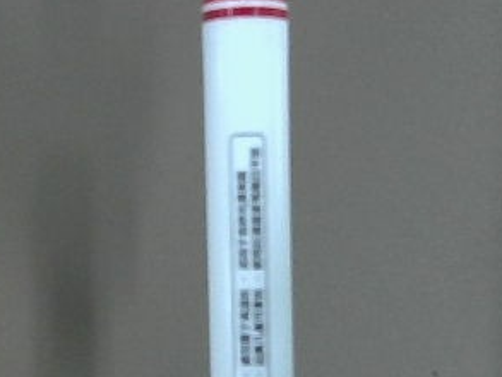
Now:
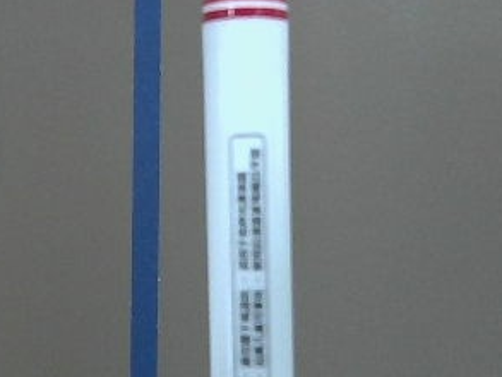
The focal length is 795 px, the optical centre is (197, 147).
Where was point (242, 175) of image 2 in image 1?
moved
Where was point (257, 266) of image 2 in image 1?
moved
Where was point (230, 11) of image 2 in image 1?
moved
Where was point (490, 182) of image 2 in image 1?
[54, 112]
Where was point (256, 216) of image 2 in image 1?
moved
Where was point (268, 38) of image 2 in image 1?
moved
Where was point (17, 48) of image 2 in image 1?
out of view
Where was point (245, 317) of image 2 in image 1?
moved
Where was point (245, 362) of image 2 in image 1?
moved
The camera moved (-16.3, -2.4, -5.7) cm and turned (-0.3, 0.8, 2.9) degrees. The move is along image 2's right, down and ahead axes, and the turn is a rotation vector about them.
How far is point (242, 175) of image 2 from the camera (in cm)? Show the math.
Match in image 1: it moved, so can't triangulate
Estimated depth ≈ 13.0 cm
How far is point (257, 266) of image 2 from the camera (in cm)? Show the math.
Match in image 1: it moved, so can't triangulate
Estimated depth ≈ 12.9 cm
